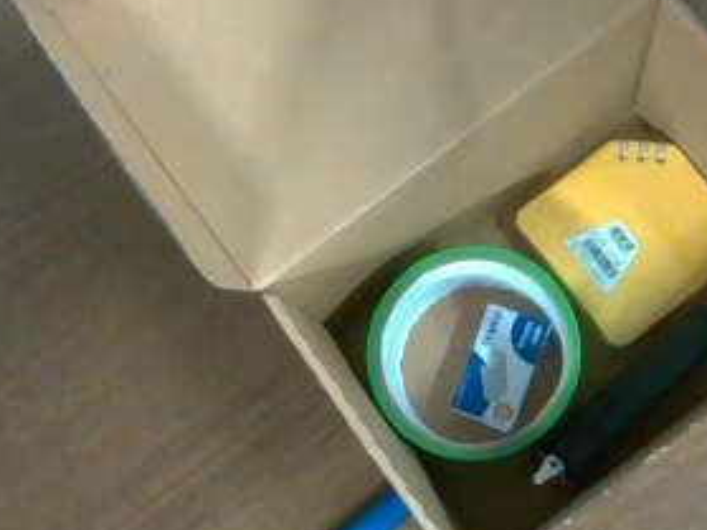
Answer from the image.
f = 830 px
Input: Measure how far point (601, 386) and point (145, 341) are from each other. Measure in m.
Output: 0.226
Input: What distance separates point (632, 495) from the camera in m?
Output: 0.356
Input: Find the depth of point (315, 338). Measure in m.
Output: 0.337
